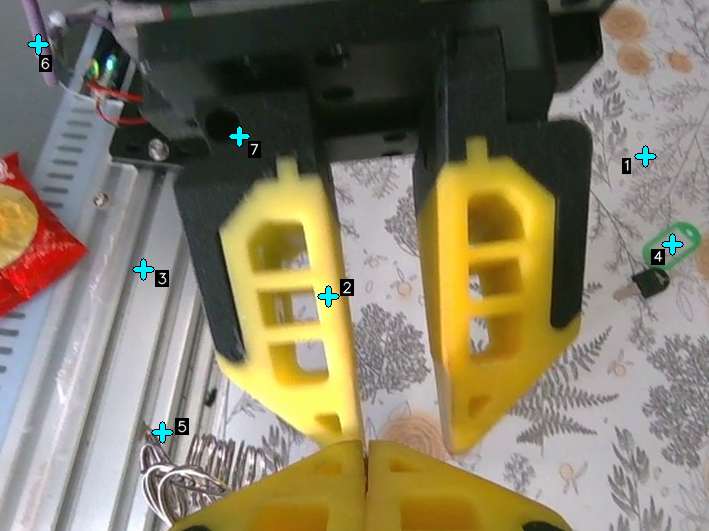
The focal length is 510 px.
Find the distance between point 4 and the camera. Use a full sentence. Seen from the camera, point 4 lies at a depth of 34.4 cm.
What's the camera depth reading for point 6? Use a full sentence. The distance between the camera and point 6 comes out to 28.7 cm.
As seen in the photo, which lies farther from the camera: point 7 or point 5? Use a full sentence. Between point 7 and point 5, the greater distance from the camera belongs to point 5.
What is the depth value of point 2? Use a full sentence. Measured from the camera, point 2 is 9.5 cm away.
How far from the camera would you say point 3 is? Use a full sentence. Looking through the camera, point 3 is about 32.2 cm away.
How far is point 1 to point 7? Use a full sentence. Measured point to point, point 1 and point 7 are 37.2 cm apart.
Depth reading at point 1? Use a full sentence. From the viewpoint of this photo, point 1 is 37.2 cm away.
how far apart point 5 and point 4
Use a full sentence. A straight line from point 5 to point 4 would be 35.3 cm long.
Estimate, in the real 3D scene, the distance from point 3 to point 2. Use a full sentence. The direct distance between point 3 and point 2 works out to 26.1 cm.
